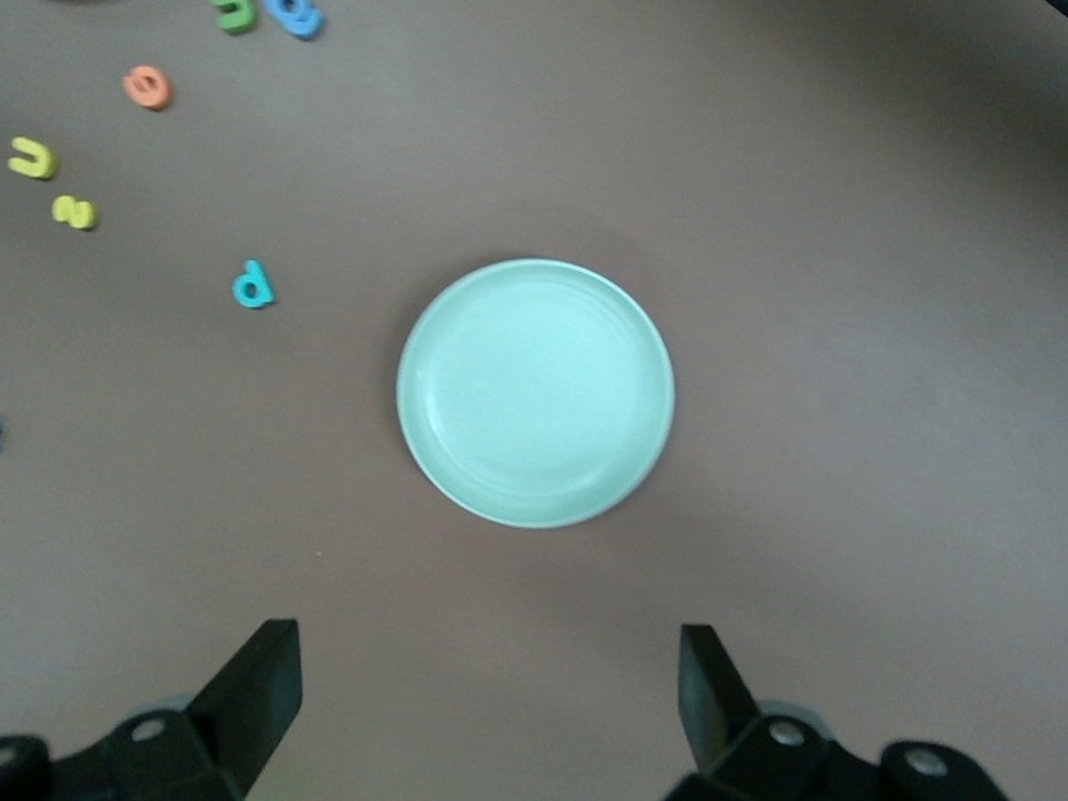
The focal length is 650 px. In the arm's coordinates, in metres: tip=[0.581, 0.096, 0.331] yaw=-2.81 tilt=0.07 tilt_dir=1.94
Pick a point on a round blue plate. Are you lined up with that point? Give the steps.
Round blue plate: pixel (536, 384)
Going straight down, the gripper lands at: (518, 401)
Error right in the image ≈ 0.014 m
Error up in the image ≈ 0.013 m
Image right, in the arm's axes = (cos(yaw), sin(yaw)) = (cos(-2.81), sin(-2.81)) = (-0.946, -0.326)
Image up, in the arm's axes = (-sin(yaw), cos(yaw)) = (0.326, -0.946)
Move = error right × image right + error up × image up = 0.014 × (-0.946, -0.326) + 0.013 × (0.326, -0.946) = (-0.009, -0.017) m
Goal = tip + move = (0.581, 0.096) + (-0.009, -0.017) = (0.572, 0.079) m
Length of the move = √((-0.009)² + (-0.017)²) = 0.019 m
Lined up (within 0.02 m)? 0.019 < 0.02, so yes
